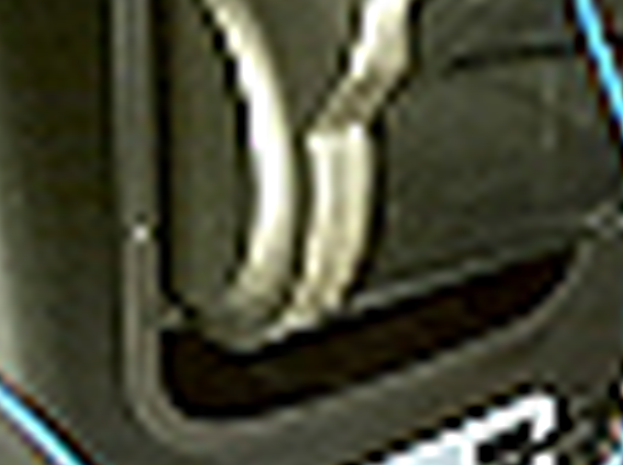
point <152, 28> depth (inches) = 11
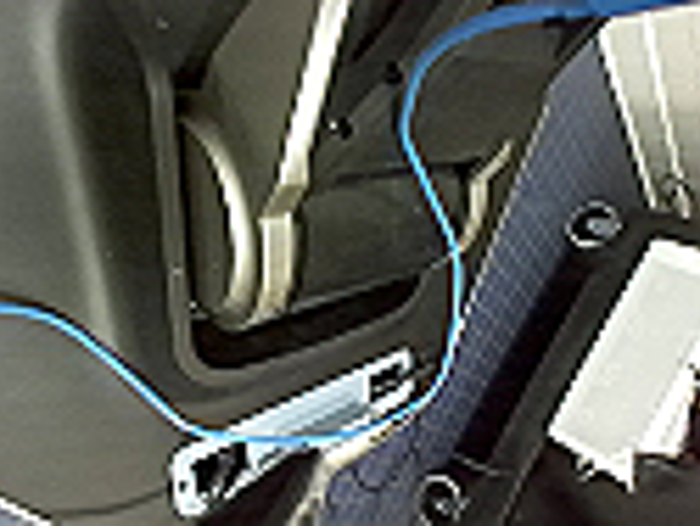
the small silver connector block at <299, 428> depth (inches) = 15
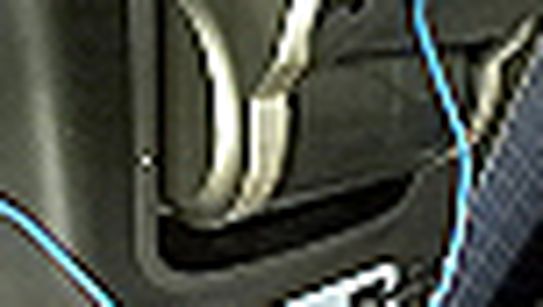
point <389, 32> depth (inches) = 10
